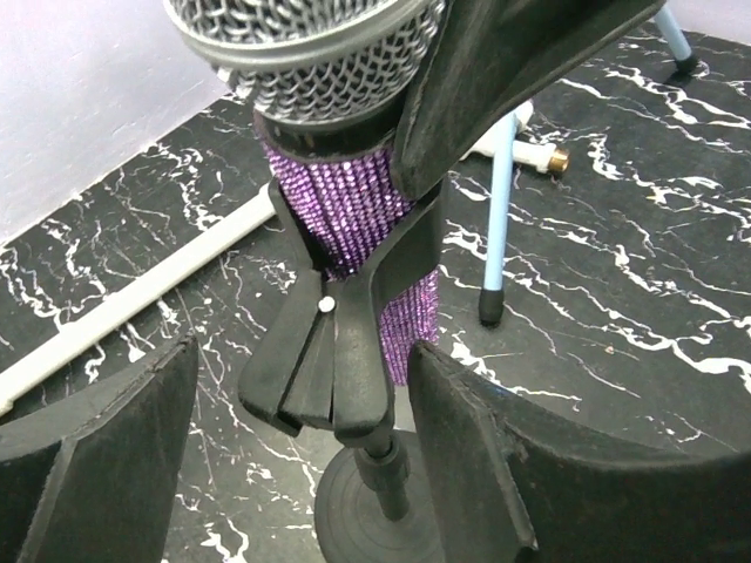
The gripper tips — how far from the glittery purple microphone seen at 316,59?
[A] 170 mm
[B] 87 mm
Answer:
[B] 87 mm
